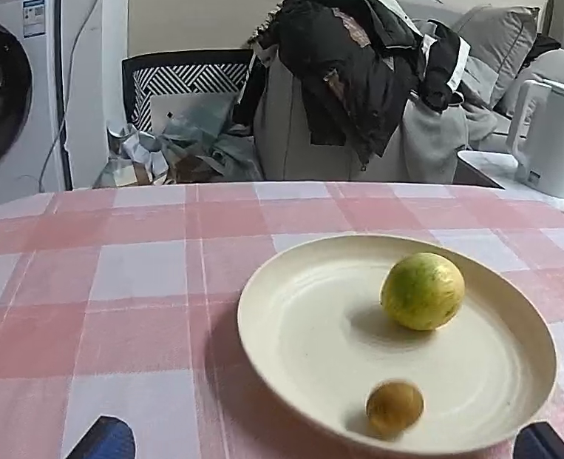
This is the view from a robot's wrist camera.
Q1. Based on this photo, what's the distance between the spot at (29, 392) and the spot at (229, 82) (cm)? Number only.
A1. 200.7

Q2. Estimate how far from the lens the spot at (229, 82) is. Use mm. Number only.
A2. 2075

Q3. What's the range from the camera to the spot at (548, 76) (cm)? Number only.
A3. 152.3

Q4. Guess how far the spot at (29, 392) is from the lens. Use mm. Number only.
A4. 232

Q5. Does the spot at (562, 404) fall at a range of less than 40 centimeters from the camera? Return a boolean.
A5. True

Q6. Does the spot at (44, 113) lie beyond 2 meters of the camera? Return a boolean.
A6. False

